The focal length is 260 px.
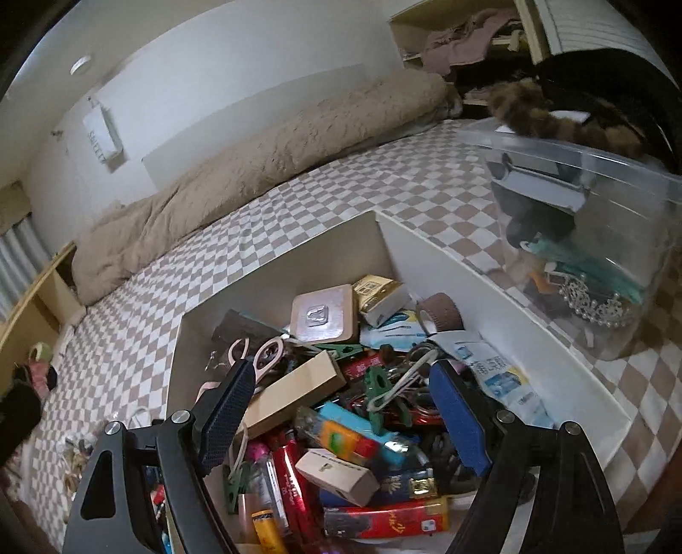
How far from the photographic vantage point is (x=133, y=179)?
873 millimetres

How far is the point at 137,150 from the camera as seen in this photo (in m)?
0.807

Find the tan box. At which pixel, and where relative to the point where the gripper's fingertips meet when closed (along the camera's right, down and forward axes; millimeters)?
(290,394), offset (-46, 49, 78)

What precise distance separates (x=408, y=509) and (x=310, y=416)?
10.5cm

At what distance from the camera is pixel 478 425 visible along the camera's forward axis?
0.218ft

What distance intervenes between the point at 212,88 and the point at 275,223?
2.805 ft

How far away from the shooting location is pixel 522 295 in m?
0.271

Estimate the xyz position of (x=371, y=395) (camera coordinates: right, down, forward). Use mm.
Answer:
(19, 69, 168)

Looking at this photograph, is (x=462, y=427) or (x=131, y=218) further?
(x=131, y=218)

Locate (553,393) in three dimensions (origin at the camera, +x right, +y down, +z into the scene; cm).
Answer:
(13.2, 6.3, 11.8)

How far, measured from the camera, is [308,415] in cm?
19.2

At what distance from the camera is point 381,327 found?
259mm

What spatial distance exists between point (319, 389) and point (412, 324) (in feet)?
0.368

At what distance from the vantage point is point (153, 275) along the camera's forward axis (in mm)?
729

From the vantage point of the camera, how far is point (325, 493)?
14.2 cm

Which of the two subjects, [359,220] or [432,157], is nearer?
[359,220]

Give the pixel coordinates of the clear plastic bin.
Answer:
(597, 205)

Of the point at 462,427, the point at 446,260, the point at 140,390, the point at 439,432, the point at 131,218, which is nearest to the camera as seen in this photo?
the point at 462,427

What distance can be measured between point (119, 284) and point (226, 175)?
25.27 inches

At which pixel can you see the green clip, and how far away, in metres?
(377, 384), 0.172 metres
